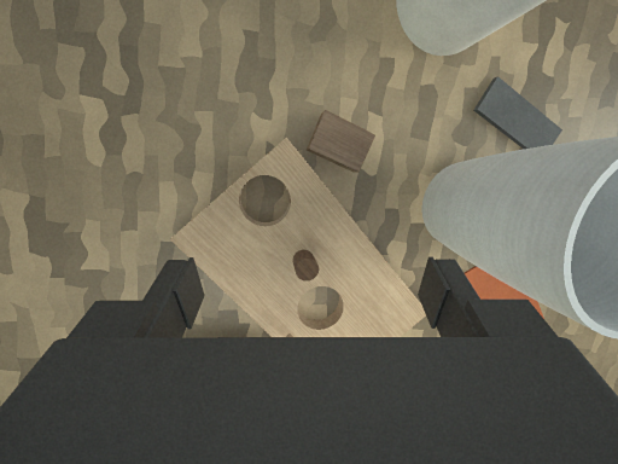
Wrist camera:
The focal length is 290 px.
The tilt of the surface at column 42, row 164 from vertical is 90°.
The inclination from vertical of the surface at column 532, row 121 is 90°.
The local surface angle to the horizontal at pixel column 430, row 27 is 90°.
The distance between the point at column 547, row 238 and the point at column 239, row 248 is 7 in.
